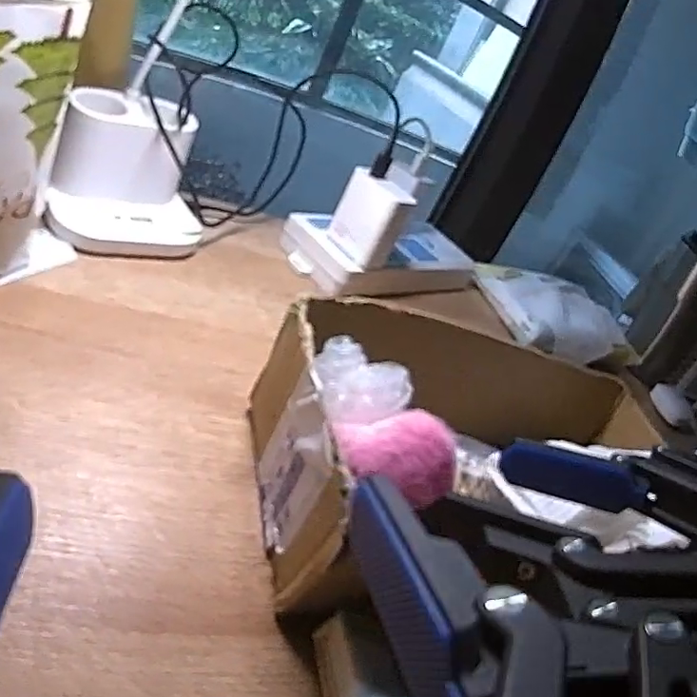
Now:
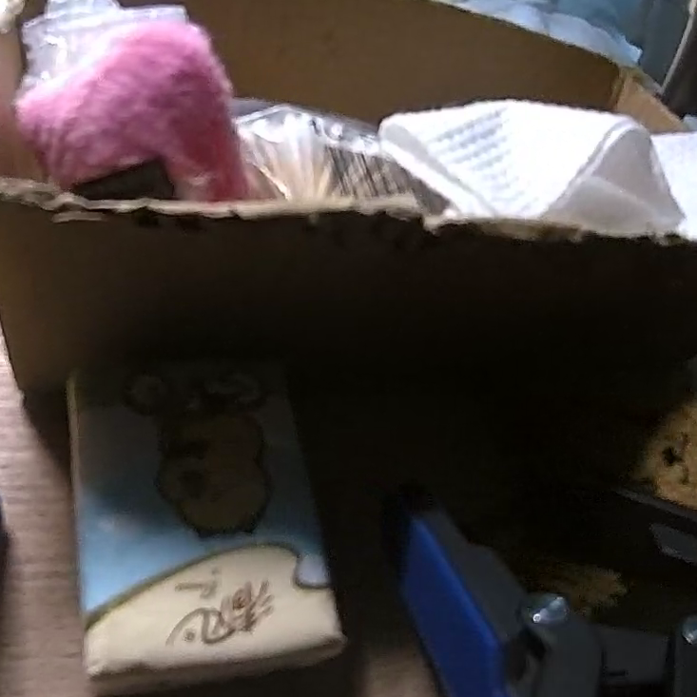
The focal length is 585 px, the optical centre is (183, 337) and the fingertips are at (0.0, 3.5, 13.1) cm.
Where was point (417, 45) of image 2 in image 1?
[506, 378]
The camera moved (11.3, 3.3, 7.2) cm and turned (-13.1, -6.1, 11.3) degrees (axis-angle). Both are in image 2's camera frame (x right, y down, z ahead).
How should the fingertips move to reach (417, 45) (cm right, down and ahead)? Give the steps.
In image 1: (506, 378)
Lens distortion: too large to triangulate
Estimated depth ≈ 19.2 cm
Right of the camera ≈ 9.0 cm
Down from the camera ≈ -11.3 cm
From the fingertips = (right, down, depth) - fingertips = (9.0, -11.3, 19.2) - (0.0, 3.5, 13.1) = (9.0, -14.8, 6.1) cm
Between the fingers? no
